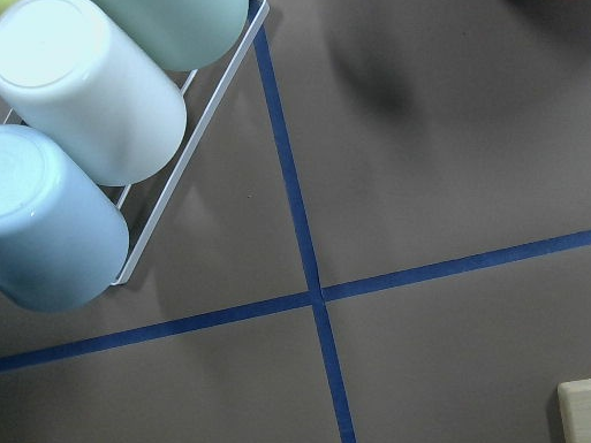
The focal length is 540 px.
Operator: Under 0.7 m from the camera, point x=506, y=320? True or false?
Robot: true
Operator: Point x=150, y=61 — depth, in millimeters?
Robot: The camera is 271 mm from point x=150, y=61.
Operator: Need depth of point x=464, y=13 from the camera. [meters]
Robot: It's 0.364 m away.
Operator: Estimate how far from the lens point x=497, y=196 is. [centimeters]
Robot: About 35.5 cm from the camera.
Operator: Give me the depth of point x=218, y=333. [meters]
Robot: The camera is 0.372 m from point x=218, y=333.
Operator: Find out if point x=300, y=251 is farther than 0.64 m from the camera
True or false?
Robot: false
